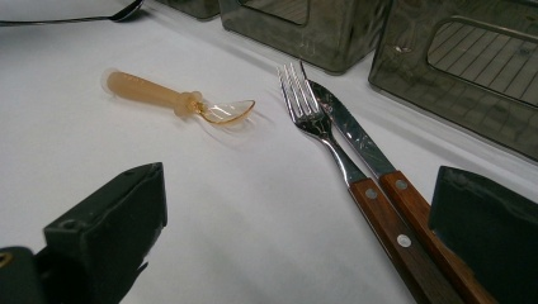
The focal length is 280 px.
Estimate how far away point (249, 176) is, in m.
0.161
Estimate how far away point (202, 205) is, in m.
0.150
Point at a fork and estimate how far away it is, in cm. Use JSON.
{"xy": [430, 288], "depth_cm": 10.9}
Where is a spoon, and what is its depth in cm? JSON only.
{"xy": [123, 85], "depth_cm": 20.9}
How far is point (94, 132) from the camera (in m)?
0.194
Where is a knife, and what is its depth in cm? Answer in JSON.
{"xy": [411, 205], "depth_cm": 13.4}
